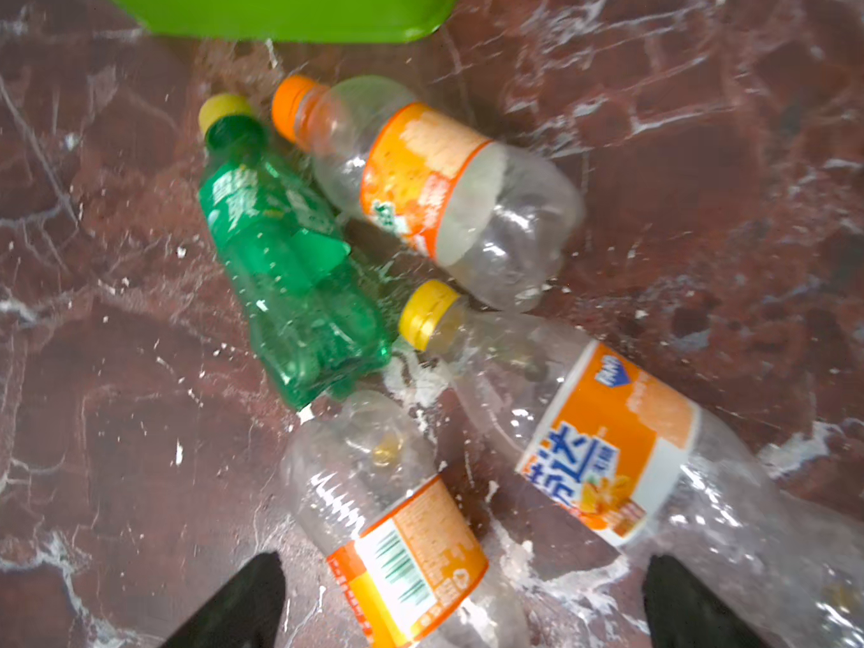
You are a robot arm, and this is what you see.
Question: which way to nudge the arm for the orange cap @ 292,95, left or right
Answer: Left

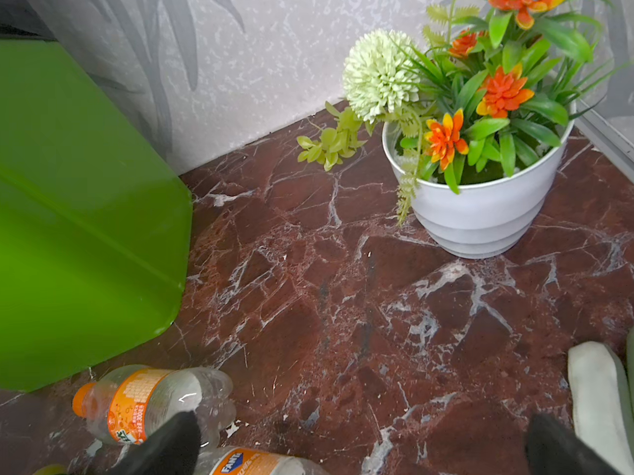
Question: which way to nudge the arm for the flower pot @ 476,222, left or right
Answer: Right

